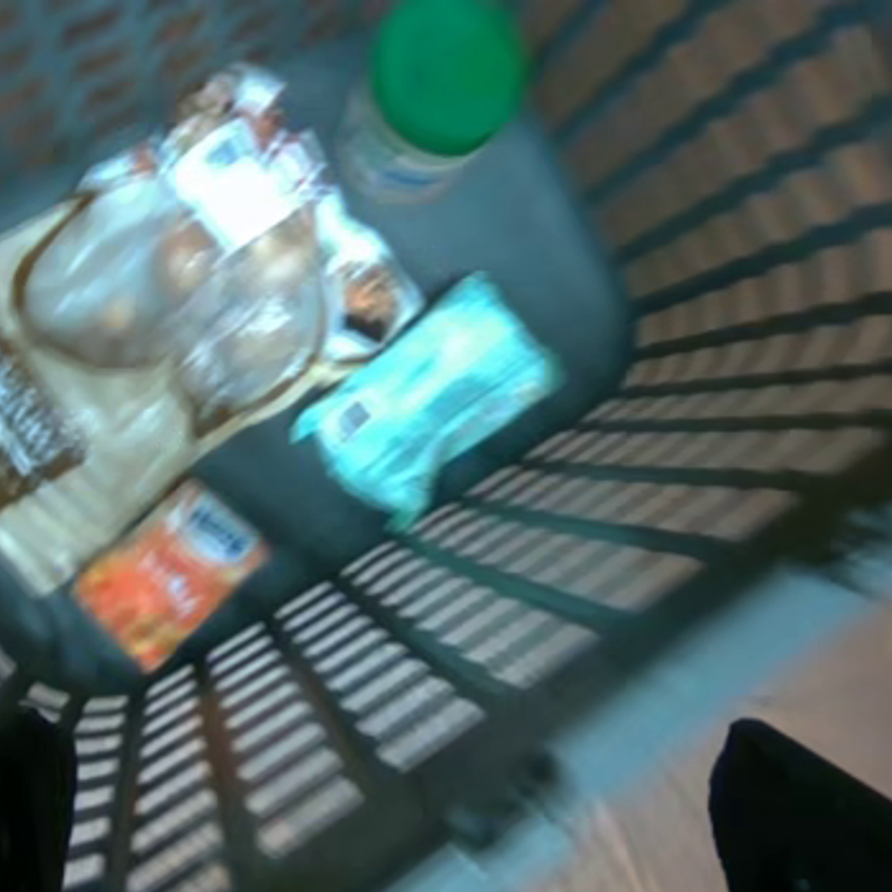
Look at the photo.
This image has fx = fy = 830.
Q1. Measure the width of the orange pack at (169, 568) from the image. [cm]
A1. Looks like 5.1cm.

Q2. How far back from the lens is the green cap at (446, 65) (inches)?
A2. Looks like 13.7in.

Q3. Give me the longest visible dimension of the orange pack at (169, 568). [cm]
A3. I'd guess 7.1cm.

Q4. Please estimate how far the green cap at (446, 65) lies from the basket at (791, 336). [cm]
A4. About 18.2cm.

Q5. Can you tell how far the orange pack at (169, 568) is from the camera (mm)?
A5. Around 369mm.

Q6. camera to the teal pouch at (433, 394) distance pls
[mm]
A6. About 406mm.

